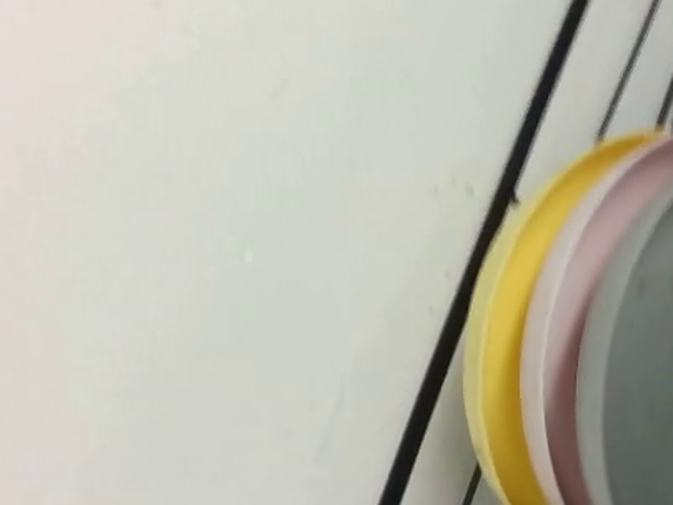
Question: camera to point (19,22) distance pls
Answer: Measured from the camera, point (19,22) is 14.5 inches away.

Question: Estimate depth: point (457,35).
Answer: From where the picture was taken, point (457,35) is about 19.2 inches away.

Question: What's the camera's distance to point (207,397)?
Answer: Point (207,397) appears at a camera distance of 16.7 inches.

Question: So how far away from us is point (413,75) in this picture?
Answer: The range from the camera to point (413,75) is 18.7 inches.

